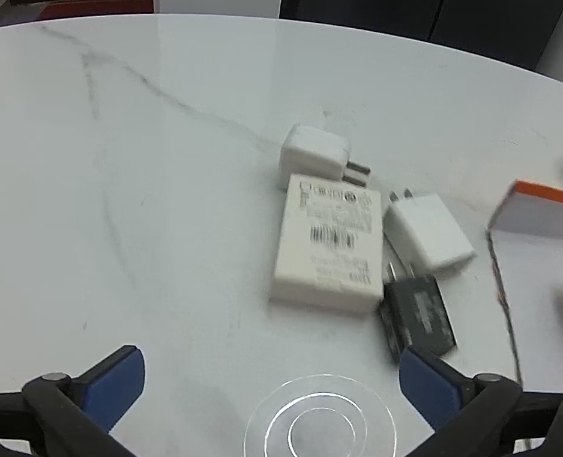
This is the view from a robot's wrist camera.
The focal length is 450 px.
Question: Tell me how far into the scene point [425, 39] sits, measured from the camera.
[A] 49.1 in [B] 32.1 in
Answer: A

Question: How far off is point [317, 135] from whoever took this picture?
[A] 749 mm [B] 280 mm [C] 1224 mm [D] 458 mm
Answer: B

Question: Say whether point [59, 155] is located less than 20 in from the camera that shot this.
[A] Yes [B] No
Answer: A

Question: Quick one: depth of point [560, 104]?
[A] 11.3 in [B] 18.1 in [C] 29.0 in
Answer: B

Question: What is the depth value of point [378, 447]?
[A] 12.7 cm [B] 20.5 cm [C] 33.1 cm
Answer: B

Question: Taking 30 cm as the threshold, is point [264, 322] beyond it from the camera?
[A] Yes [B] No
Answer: B

